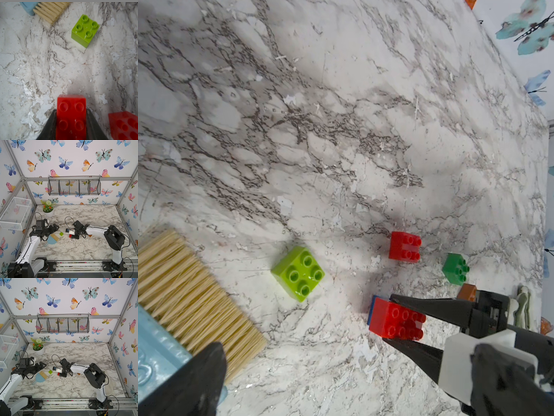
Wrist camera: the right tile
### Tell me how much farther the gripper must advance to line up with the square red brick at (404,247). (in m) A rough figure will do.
0.18m

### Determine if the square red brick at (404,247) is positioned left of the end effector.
no

